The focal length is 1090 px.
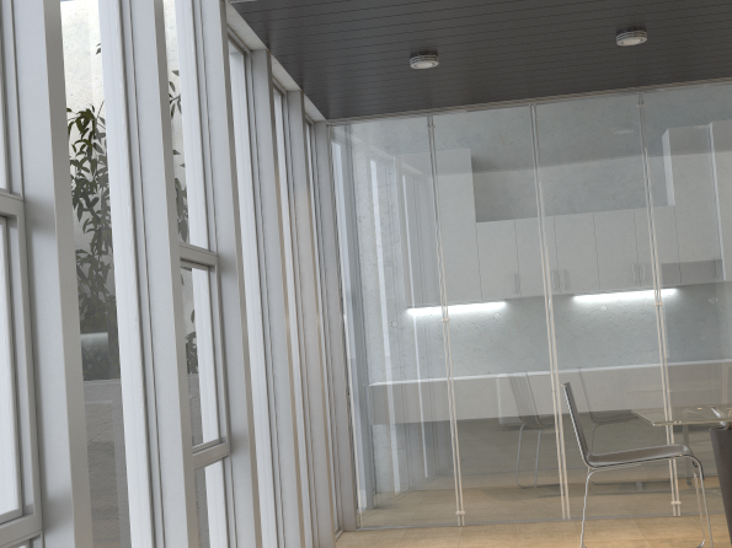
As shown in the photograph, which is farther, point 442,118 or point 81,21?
point 442,118

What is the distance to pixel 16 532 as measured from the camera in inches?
96.9

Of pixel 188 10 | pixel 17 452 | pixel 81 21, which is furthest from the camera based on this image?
pixel 188 10

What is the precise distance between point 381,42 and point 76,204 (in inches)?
107

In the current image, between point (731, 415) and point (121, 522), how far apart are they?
3135 millimetres

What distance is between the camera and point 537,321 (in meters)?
7.03

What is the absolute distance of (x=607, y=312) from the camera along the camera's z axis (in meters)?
6.96

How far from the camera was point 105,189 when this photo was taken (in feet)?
10.9

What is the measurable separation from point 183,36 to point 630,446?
158 inches

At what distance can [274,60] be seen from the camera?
5663 mm

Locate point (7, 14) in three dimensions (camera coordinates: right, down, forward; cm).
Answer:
(-88, -64, 268)

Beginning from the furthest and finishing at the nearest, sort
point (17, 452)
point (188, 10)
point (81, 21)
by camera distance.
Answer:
point (188, 10), point (81, 21), point (17, 452)

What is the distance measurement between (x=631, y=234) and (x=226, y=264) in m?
3.36

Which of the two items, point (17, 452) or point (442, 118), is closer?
point (17, 452)

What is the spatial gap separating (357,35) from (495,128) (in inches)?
79.8

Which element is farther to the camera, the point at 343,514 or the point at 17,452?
the point at 343,514

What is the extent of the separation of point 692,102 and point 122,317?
4.71 meters

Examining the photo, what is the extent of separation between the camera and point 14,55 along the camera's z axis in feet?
8.76

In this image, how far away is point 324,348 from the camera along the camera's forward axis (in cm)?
712

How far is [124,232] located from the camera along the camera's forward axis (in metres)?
3.47

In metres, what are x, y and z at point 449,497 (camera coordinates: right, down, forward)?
(0.53, 1.43, 6.99)

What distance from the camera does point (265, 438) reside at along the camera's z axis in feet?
17.1

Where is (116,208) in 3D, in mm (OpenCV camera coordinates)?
(-786, -207, 3409)
